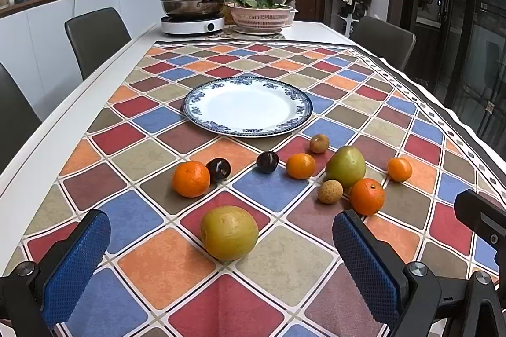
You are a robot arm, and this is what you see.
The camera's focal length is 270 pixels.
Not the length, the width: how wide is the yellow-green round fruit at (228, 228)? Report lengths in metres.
My estimate is 0.047 m.
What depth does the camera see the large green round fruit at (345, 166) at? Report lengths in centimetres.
Close to 27.1 cm.
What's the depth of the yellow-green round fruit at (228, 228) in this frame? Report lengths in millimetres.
I'd say 206 mm.
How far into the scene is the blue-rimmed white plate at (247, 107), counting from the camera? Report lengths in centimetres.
About 45.8 cm.
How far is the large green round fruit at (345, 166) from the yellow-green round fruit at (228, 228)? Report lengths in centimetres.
They're about 15.1 cm apart.
